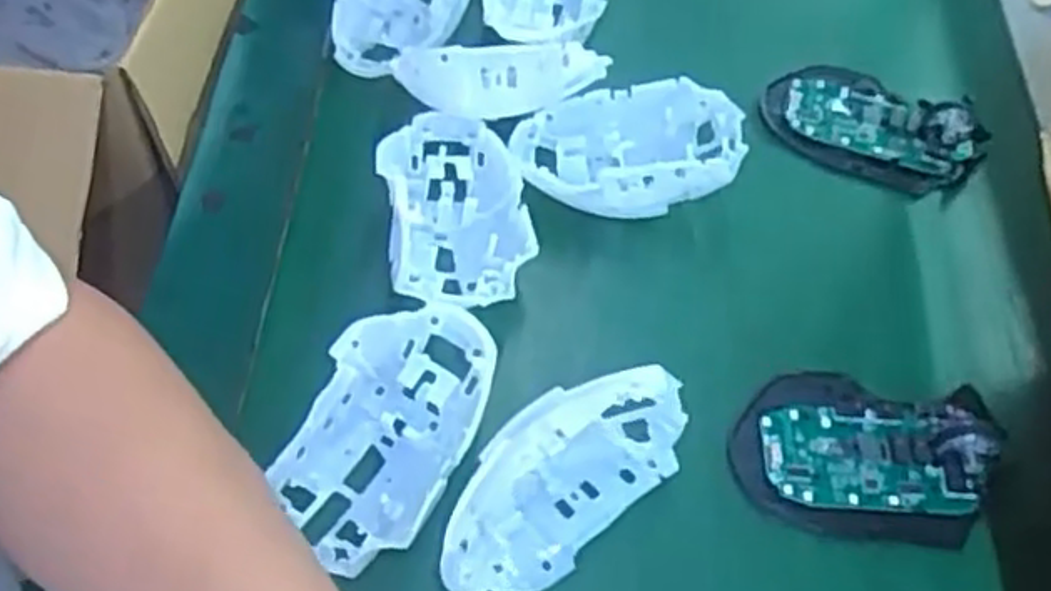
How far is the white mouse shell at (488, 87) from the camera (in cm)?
52.0
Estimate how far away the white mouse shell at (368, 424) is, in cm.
42.6
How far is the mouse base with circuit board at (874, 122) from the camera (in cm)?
55.5
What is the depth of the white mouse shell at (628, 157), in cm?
52.1
